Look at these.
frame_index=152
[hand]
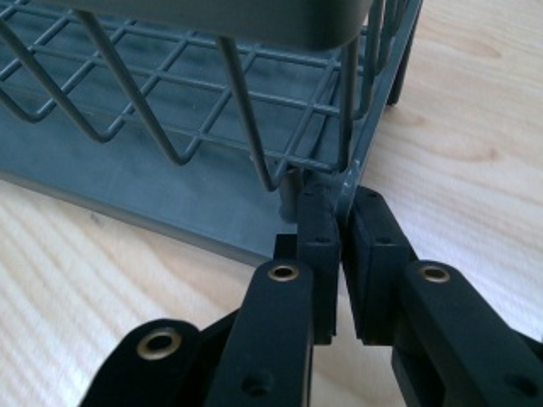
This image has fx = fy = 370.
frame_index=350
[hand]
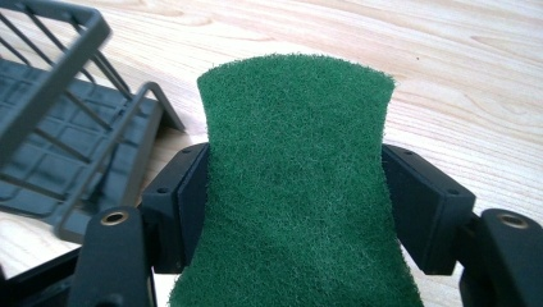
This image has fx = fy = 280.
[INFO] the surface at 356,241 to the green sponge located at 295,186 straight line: 0.024m.
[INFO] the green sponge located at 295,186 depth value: 0.085m.
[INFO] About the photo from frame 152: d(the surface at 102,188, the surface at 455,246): 0.133m.
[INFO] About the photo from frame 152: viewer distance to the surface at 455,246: 0.131m.
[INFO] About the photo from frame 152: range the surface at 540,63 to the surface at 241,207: 0.164m.
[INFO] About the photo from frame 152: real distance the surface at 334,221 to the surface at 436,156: 0.090m.
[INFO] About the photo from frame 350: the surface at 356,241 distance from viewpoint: 0.080m.
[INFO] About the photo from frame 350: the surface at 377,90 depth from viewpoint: 0.095m.
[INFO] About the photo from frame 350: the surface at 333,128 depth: 0.090m.
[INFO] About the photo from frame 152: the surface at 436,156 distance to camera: 0.150m.
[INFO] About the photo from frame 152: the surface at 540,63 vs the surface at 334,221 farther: The surface at 540,63.
